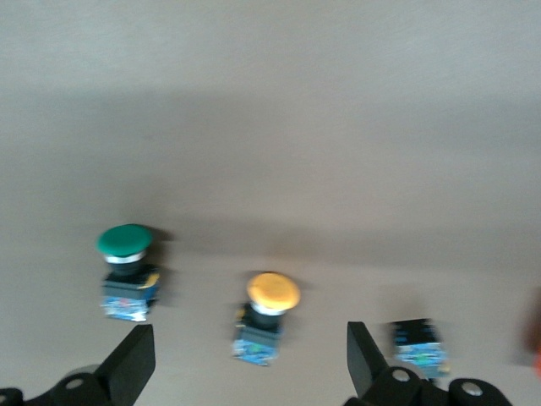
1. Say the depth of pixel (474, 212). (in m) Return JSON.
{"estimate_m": 0.245}
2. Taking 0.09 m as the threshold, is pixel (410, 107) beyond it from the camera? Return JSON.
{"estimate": true}
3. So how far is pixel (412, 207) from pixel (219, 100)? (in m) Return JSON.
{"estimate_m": 0.163}
